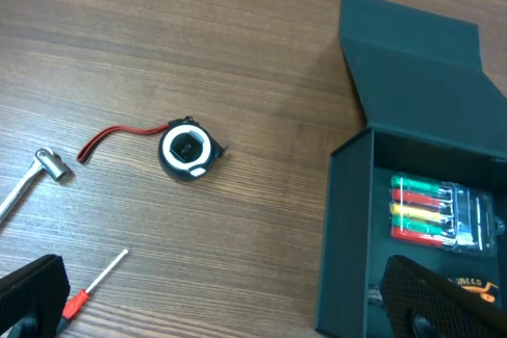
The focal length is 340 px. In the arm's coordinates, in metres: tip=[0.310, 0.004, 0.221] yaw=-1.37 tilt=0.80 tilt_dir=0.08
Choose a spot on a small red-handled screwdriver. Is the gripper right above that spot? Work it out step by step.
Small red-handled screwdriver: at (75, 303)
Going straight down, the gripper lands at: (193, 270)
Gap right in the image ≈ -0.101 m
Gap up in the image ≈ -0.028 m
Image right, in the arm's axes = (cos(yaw), sin(yaw)) = (cos(-1.37), sin(-1.37)) = (0.199, -0.980)
Image up, in the arm's axes = (-sin(yaw), cos(yaw)) = (0.980, 0.199)
Move = gap right * image right + gap up * image up = -0.101 * (0.199, -0.980) + (-0.028) * (0.980, 0.199) = (-0.048, 0.093) m
Target = tip + move = (0.310, 0.004) + (-0.048, 0.093) = (0.262, 0.097) m
Distance to move = sqrt((-0.048)^2 + 0.093^2) = 0.105 m
Lined up (within 0.02 m)? 0.105 >= 0.02, so no
